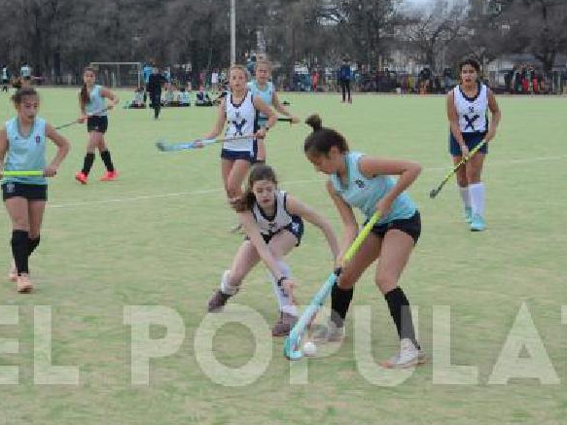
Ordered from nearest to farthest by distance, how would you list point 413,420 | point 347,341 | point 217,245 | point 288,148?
point 413,420 < point 347,341 < point 217,245 < point 288,148

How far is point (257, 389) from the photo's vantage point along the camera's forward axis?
606 cm

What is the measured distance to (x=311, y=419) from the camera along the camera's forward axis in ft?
18.1

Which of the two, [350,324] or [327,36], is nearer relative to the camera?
[350,324]

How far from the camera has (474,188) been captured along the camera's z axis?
11824 millimetres

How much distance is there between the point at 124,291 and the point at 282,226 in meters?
1.68

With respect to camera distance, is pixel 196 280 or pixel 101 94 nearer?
pixel 196 280

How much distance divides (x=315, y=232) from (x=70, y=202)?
157 inches

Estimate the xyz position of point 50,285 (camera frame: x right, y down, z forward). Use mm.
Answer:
(-1832, 572, 8860)

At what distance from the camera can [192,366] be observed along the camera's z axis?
651 centimetres

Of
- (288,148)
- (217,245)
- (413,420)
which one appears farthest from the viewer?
(288,148)

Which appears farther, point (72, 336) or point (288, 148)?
point (288, 148)

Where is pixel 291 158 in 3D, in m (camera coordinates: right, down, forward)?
(0.14, -1.00, 20.55)

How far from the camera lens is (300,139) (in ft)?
83.1

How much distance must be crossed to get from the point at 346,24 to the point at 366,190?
71988mm

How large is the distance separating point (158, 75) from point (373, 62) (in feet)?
138

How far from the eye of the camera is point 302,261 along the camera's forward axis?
9862 mm

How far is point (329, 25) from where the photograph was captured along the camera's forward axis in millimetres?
78590

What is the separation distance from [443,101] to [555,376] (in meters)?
42.0

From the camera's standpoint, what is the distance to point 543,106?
141 ft

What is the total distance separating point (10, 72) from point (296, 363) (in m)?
75.2

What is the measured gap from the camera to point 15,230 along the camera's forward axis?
8861 millimetres

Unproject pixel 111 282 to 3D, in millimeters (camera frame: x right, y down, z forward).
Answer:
(-1364, 555, 8937)
